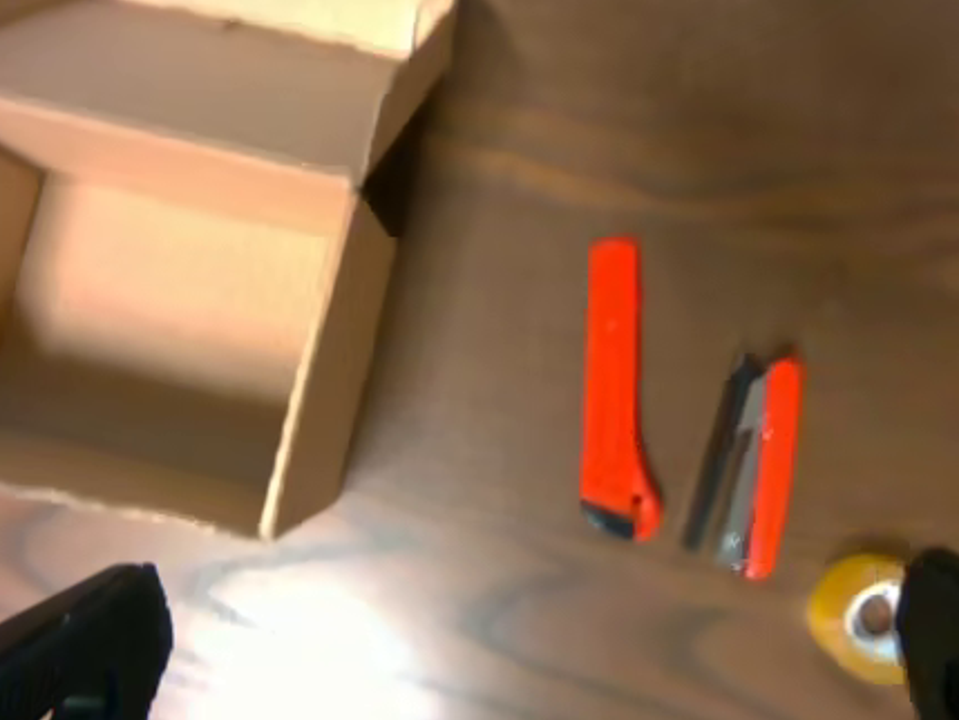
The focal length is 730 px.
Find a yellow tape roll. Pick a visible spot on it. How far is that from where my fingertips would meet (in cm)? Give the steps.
Where the fingertips would meet: pixel (508, 616), depth ≈ 9.5 cm
Yellow tape roll: pixel (857, 591), depth ≈ 33.6 cm
Ahead = object depth − fingertip depth = 33.6 − 9.5 = 24.1 cm
Right of the fingertips ≈ 16.2 cm
Down from the fingertips ≈ 7.8 cm
Distance = √(ahead² + right² + down²) = √(24.1² + 16.2² + 7.8²) = 30.1 cm
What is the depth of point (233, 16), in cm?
37.9
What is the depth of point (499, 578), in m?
0.35
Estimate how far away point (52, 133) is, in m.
0.29
